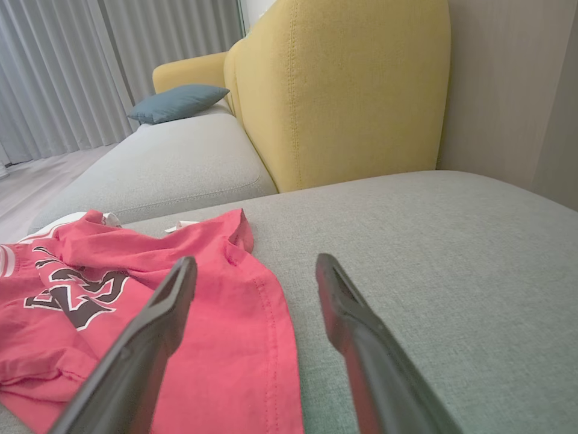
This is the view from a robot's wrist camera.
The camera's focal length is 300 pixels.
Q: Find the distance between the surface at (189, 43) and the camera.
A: 322.0 cm.
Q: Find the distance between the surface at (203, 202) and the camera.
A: 60.2 cm.
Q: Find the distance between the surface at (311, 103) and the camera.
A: 52.4 cm.
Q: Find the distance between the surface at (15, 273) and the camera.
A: 28.9 cm.
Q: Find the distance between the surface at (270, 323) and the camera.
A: 19.9 cm.
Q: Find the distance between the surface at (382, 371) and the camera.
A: 6.5 cm.
